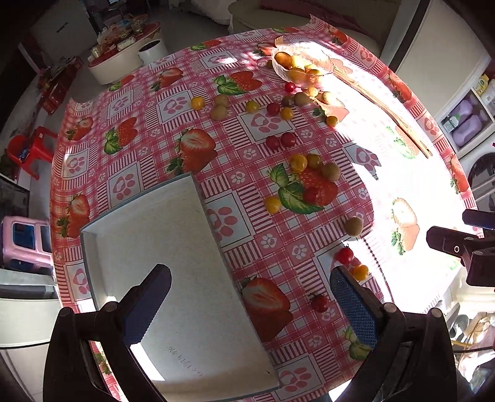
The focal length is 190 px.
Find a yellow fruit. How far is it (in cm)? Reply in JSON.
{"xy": [298, 162], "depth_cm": 23.8}
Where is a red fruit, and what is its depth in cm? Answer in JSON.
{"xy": [263, 297], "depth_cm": 21.5}
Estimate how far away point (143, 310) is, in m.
0.071
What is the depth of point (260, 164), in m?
0.261
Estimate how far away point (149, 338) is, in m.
0.196
